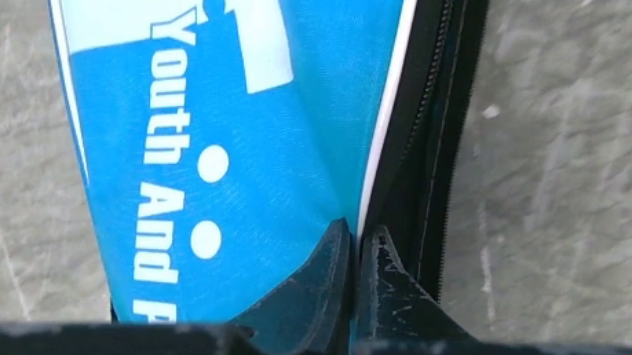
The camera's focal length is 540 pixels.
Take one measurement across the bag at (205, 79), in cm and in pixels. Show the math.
Physical size ≈ 17.6 cm
Opposite edges: (62, 79), (471, 79)
Size in the image = 471 - 62 = 409 px
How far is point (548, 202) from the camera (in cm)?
26.1
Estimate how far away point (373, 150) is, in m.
0.149
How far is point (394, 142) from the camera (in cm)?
15.0
